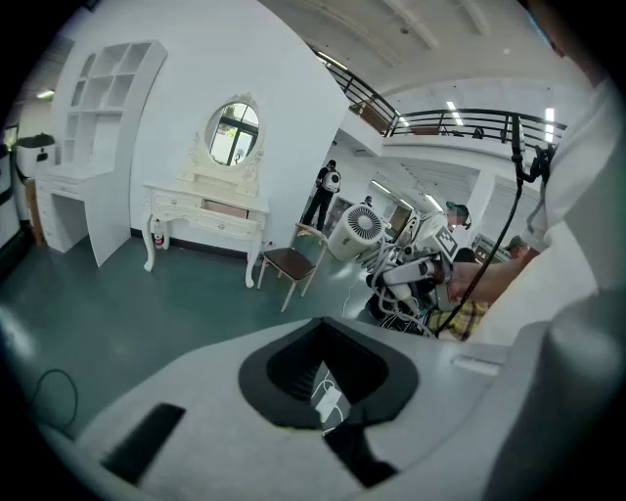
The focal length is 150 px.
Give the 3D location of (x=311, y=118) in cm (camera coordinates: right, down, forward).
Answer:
(-4.2, -130.3, 118.5)

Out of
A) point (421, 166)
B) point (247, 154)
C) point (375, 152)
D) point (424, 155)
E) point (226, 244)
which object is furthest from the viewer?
point (375, 152)

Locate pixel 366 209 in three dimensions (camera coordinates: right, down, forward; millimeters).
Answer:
(80, -63, 222)

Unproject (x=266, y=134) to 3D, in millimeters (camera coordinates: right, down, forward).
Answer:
(-455, -1068, 1126)

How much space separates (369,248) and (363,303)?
78.19 inches

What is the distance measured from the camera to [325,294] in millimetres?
1812

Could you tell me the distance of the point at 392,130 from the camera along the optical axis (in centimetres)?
285.7

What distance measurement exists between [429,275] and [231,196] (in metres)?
1.286

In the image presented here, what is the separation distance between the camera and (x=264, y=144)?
1168 millimetres

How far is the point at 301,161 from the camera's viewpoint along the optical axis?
4.600 feet

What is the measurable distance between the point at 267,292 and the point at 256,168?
4.019 feet

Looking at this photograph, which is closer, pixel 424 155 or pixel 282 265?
pixel 282 265

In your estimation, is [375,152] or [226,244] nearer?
[226,244]

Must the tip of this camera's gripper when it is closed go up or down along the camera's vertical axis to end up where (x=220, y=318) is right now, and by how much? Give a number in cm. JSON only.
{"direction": "down", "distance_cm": 47.6}

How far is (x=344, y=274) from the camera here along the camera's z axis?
2491 millimetres

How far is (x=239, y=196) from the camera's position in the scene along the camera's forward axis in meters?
1.137

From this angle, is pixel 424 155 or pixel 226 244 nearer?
pixel 226 244

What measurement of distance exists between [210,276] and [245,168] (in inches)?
42.42

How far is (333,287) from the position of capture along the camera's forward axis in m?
2.011

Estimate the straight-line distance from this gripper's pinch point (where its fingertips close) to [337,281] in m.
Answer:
2.164

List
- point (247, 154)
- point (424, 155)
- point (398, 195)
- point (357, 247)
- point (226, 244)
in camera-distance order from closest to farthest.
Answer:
point (357, 247) → point (247, 154) → point (226, 244) → point (424, 155) → point (398, 195)

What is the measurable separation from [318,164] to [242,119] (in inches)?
34.88

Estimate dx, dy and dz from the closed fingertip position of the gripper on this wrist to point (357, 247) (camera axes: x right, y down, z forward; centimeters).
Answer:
(5.3, -5.7, 10.2)

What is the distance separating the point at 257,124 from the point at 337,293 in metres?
2.110

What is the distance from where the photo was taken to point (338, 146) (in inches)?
132.55

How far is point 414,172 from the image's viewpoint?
307.5cm

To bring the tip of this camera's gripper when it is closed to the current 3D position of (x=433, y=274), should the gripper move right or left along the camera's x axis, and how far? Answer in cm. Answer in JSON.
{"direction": "right", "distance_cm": 19.8}
